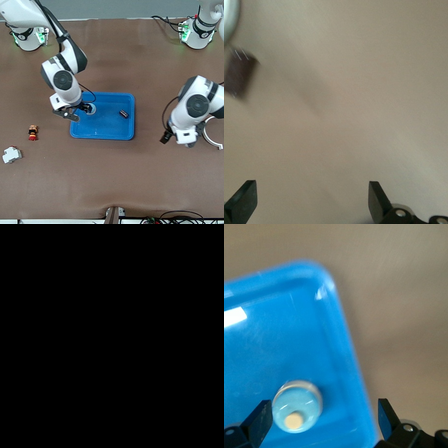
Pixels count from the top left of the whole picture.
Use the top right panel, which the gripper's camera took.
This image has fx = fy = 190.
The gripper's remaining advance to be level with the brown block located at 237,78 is 0.10 m.
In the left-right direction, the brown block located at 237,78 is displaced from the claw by 0.11 m to the left.
